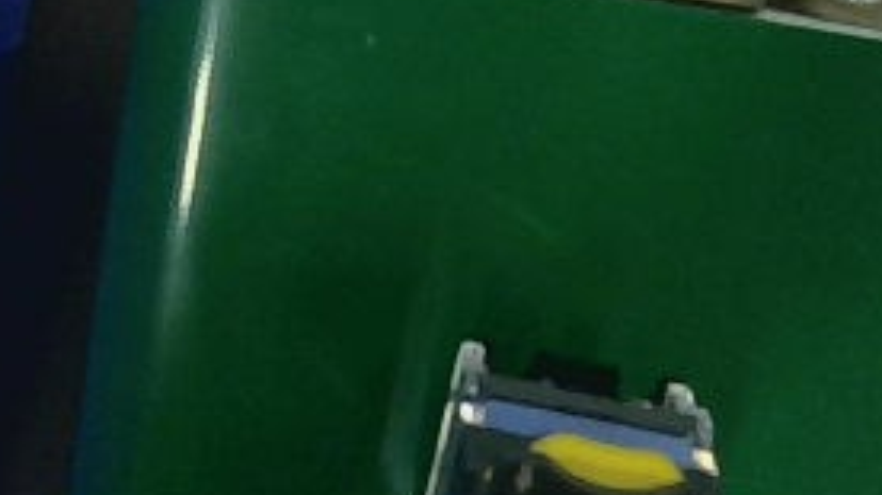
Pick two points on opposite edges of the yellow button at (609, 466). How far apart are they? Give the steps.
Real size ≈ 1.6 cm
Edge pixels: (531, 450), (681, 482)
Size in pixels = √((681 - 531)² + (482 - 450)²) = 153 px
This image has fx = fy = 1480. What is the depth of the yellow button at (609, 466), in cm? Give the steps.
Depth = focal length · real size / size in pixels = 1480 · 1.6 / 153 = 15.5 cm
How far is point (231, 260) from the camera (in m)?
0.19
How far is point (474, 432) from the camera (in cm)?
16.4
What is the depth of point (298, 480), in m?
0.19
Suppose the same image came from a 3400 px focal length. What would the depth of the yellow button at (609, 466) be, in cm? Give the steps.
Depth = focal length · real size / size in pixels = 3400 · 1.6 / 153 = 35.6 cm
